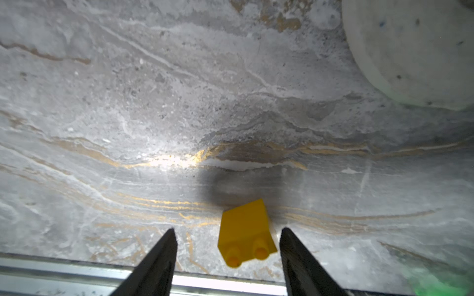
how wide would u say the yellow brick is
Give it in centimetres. 3.2 cm wide.
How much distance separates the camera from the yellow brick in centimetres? About 9.6 cm.
